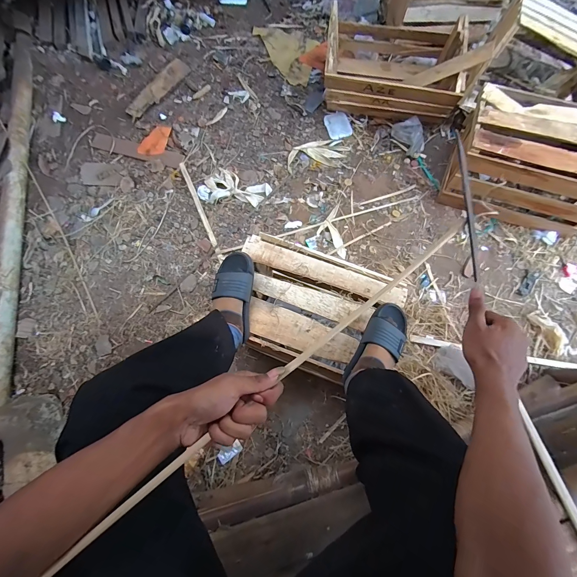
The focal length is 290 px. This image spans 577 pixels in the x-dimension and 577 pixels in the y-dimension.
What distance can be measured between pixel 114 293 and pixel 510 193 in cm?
185.4

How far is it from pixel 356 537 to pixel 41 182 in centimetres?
200.8

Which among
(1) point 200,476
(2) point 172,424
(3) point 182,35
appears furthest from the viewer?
(3) point 182,35

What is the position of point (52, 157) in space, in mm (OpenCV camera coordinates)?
(-1305, -724, 1632)

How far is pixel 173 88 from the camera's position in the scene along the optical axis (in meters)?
1.709

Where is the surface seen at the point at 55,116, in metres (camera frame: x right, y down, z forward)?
(-1.325, -0.979, 1.674)

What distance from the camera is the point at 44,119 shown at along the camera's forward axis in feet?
5.455

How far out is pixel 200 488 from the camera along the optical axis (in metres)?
1.053

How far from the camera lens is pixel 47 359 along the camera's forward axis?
1.304 m

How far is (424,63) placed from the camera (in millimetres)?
1698

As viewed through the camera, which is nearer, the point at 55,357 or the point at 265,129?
the point at 55,357

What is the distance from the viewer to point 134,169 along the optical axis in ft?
5.102

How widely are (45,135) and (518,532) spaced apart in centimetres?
237.1

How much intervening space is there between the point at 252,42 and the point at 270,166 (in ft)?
3.114

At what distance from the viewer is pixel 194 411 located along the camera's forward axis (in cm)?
30.9

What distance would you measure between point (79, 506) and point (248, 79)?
2046 mm

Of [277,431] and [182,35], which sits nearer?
[277,431]

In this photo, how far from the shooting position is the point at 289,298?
869mm

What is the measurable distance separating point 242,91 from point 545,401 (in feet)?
6.583

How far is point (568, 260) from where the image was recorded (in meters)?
1.366

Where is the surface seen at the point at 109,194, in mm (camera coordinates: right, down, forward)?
(-934, -492, 1537)

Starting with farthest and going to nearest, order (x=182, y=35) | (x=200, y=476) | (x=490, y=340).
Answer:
(x=182, y=35), (x=200, y=476), (x=490, y=340)
